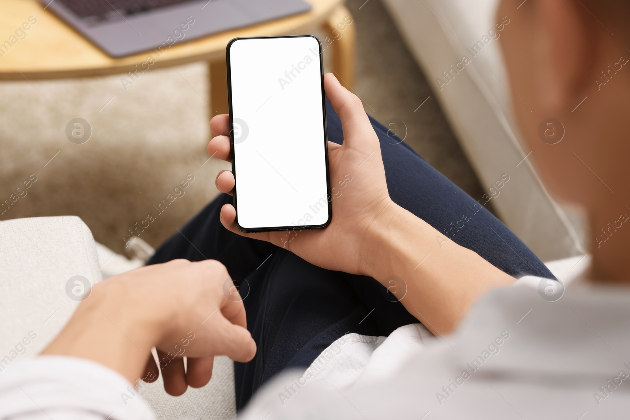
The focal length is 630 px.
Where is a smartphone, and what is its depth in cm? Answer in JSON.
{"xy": [278, 133], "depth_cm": 47.3}
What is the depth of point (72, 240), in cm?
38.1
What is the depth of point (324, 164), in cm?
47.5
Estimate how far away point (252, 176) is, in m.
0.471
